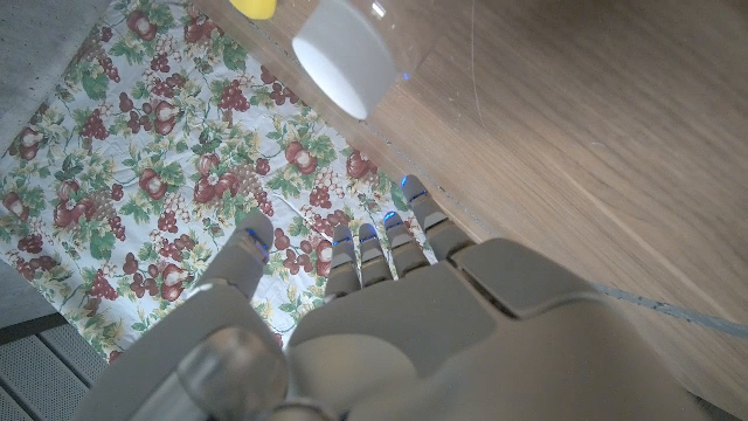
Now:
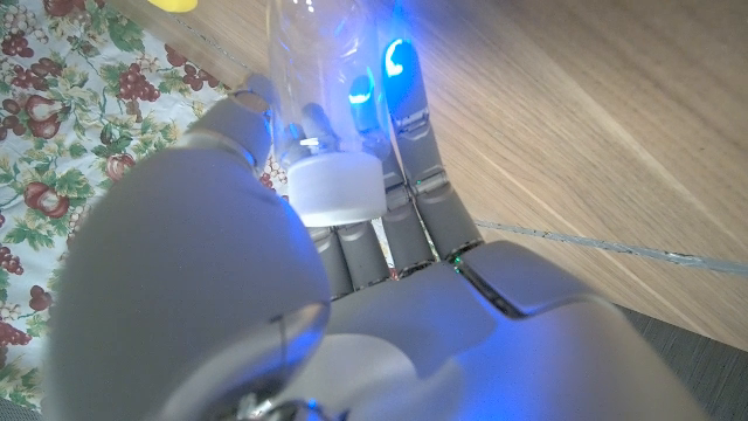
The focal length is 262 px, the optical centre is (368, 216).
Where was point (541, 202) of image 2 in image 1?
[658, 256]
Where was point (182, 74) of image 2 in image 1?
[270, 90]
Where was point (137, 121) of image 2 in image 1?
[228, 127]
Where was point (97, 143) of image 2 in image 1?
[196, 142]
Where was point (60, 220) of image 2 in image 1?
[157, 201]
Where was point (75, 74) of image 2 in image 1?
[193, 86]
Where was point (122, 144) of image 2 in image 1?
[213, 145]
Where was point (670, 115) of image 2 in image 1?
out of view
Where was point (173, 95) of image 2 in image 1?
[260, 107]
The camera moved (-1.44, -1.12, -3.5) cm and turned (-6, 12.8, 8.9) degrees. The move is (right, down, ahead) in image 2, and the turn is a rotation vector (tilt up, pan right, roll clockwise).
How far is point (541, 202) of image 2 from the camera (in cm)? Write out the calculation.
In image 1: (658, 256)
Lens distortion: small
Corrected for the turn = (658, 256) rotated by (6, -12.8, -8.9) degrees = (552, 191)
Parallax in x = 552 - 541 = 11 px
Pixels from centre = 552 - 368 = 184 px
Depth = (focal length * move right - pixels from centre * move ahead) / parallax = (262 * (-1.44) - 184 * (-3.5)) / 11 = (-377.28 - (-644)) / 11 = 266.72 / 11 = 24.2 cm
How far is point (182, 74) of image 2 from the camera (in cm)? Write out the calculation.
In image 1: (270, 90)
Lens distortion: small, but non-square pixels can throw off triangulation
Depth by eye: about 63.3 cm
